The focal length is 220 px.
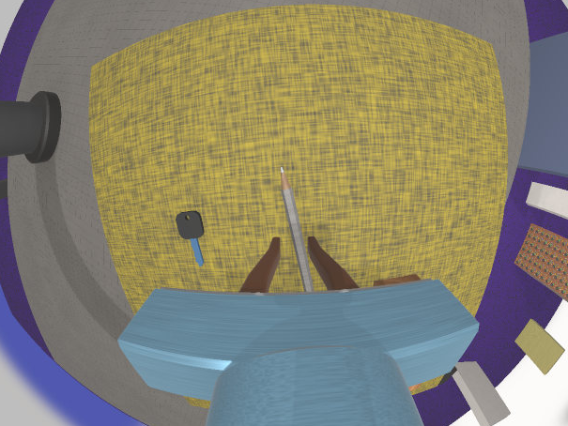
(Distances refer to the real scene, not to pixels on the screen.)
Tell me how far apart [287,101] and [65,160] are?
0.815ft

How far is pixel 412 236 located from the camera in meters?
0.168

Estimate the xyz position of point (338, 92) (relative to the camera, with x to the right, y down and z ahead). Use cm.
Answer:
(3.9, -8.7, 14.2)

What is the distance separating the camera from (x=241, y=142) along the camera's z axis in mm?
153

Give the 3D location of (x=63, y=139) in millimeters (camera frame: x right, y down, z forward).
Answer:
(-247, -82, 153)

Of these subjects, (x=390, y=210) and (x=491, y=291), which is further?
(x=491, y=291)

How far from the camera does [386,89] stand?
139mm

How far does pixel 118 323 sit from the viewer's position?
212 millimetres

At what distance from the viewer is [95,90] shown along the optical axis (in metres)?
0.140

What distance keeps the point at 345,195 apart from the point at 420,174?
0.066 m

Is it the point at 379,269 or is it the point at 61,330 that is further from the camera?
the point at 61,330

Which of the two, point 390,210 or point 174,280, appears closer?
point 390,210

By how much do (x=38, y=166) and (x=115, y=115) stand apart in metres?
0.175

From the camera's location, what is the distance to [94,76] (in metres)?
0.136

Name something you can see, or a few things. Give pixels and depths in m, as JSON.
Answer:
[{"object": "pencil", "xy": [296, 233], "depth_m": 0.161}, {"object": "key", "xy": [191, 231], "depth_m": 0.168}]

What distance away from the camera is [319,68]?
138 mm

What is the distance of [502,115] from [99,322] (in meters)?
0.556

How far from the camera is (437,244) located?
169mm
